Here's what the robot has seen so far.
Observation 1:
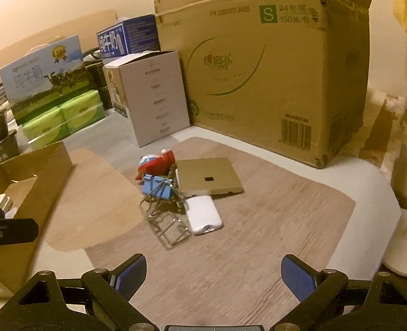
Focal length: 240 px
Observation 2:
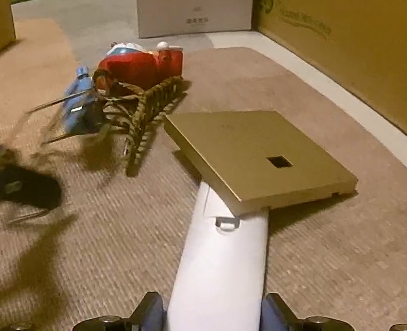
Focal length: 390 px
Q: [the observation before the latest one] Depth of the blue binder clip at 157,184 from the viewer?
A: ~327 mm
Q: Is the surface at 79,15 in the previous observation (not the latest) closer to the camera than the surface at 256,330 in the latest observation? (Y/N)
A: N
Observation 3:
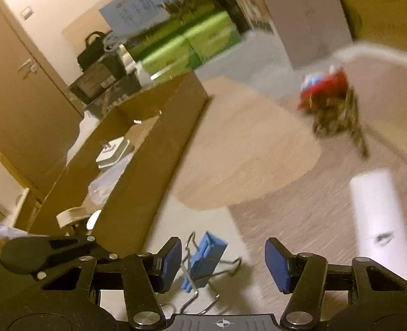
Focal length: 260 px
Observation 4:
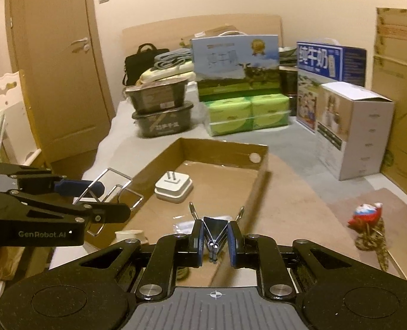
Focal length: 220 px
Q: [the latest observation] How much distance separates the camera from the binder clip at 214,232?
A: ~119 mm
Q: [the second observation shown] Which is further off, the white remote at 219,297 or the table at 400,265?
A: The table
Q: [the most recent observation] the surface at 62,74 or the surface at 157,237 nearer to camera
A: The surface at 157,237
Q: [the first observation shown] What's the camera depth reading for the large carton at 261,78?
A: ~376 mm
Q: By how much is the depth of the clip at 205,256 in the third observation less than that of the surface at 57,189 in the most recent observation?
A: 46 mm
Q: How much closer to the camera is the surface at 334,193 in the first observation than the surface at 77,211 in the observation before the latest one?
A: 49 mm
